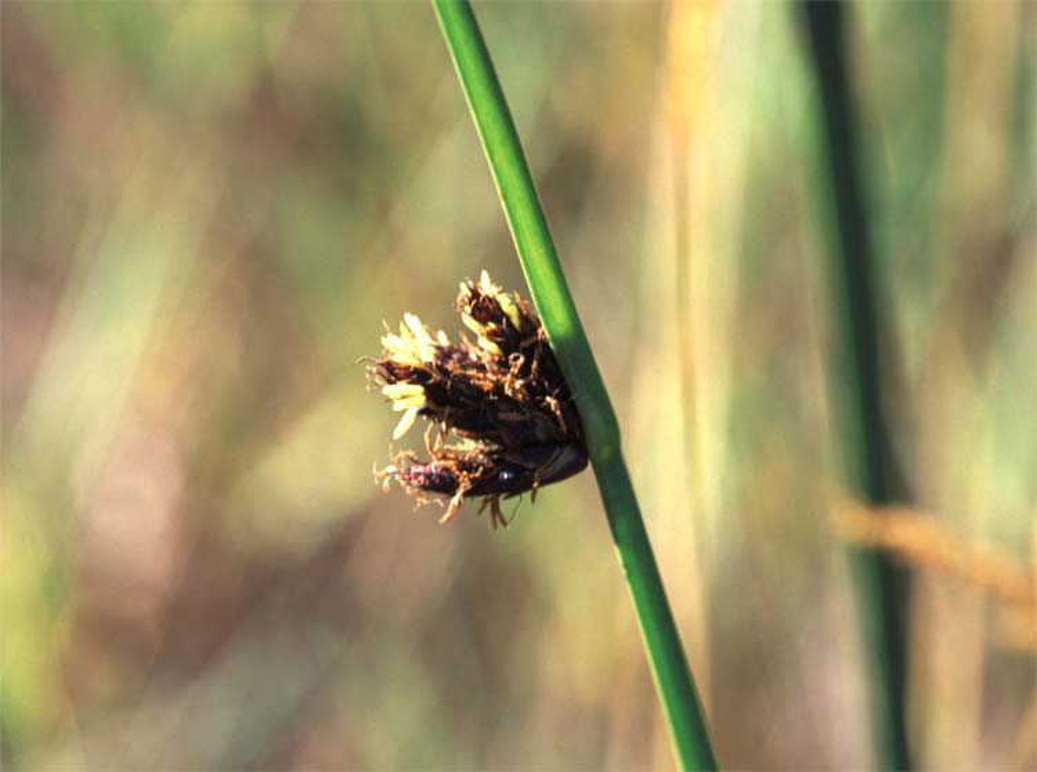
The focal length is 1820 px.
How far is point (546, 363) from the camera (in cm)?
10.2
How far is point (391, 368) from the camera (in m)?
0.11
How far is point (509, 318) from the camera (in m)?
0.10
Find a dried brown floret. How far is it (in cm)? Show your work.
Pixel: (481, 404)
Endpoints: (462, 282), (503, 523)
Span in pixels = √((503 − 462)² + (523 − 282)²) = 244 px
Physical span ≈ 1.4 cm
Distance from the camera = focal length × physical span / span in pixels = 1820 × 1.4 / 244 = 10.4 cm
